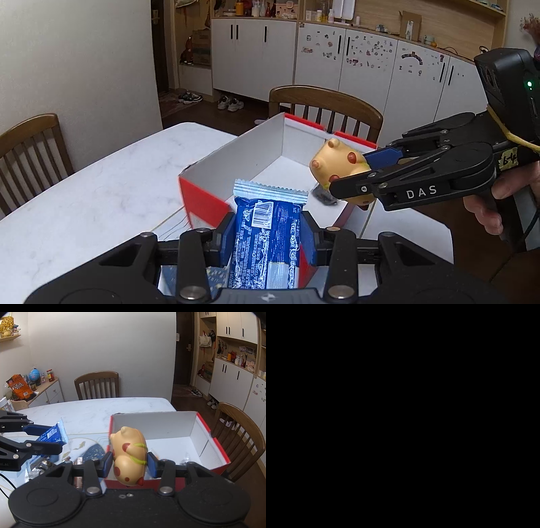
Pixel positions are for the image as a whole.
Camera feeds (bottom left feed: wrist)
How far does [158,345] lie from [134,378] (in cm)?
44.1

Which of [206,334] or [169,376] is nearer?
[169,376]

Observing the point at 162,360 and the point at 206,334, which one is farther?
the point at 206,334

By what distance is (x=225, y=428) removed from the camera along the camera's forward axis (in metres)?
1.566

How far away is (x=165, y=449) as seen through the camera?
388 millimetres

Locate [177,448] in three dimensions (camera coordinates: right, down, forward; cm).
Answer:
(15.6, 7.7, 38.8)

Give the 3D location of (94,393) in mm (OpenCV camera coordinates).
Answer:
(-389, -355, 1276)

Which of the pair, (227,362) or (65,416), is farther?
(227,362)

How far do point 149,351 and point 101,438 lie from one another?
1.052m

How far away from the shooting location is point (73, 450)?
39.7cm

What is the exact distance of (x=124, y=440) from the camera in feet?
0.465

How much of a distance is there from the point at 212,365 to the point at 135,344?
187.4cm

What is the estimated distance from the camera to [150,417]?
0.373 metres

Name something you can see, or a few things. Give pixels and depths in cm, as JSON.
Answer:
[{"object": "white marble table", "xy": [93, 409], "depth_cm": 60.4}, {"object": "packet", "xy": [53, 434], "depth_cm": 15.4}]

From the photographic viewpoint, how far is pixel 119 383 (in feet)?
4.170

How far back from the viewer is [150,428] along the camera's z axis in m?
0.399

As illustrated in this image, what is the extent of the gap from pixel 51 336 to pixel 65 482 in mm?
1478

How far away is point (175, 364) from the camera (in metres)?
2.583
